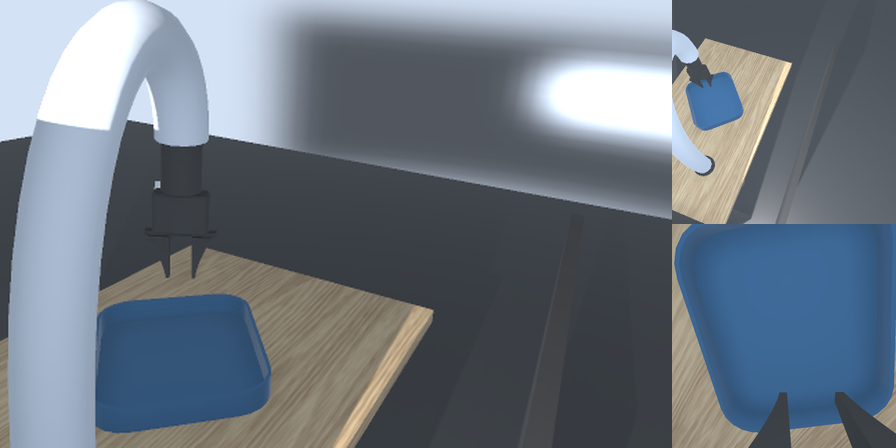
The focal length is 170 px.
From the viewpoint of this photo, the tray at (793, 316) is 24.7 cm away.
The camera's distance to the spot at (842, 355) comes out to 26.5 cm.
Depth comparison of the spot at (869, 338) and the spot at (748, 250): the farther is the spot at (869, 338).
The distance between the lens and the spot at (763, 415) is 29.6 cm.
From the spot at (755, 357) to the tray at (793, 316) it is 8.6 cm.
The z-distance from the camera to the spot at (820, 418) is 27.0 cm.
